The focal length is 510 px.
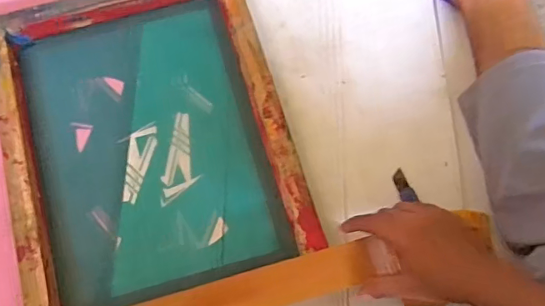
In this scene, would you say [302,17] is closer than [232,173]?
No

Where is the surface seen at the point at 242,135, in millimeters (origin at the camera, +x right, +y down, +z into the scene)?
(-42, -23, 676)

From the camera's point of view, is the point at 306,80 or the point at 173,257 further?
the point at 306,80

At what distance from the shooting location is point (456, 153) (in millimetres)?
698

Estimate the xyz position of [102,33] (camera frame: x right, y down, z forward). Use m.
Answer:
(-0.238, -0.167, 0.690)

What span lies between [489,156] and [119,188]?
46.7cm

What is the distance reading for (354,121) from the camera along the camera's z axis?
0.702 meters

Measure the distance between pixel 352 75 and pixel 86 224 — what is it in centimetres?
40.9

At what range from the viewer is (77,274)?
0.600 metres

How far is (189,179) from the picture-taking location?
2.152 ft

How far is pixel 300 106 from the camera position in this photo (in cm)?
70.4

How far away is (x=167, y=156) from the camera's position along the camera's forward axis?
662mm

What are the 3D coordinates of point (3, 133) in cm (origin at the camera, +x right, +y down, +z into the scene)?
(-33.8, -2.4, 61.0)

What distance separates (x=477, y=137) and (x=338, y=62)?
206 mm

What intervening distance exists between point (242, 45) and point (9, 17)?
0.317m

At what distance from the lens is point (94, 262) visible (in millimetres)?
609

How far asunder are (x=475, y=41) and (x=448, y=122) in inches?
4.89

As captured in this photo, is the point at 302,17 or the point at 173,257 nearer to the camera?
the point at 173,257

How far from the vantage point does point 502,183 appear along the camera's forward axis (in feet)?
2.085

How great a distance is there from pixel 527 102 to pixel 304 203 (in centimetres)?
28.5

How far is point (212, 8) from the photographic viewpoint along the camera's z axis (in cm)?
70.2
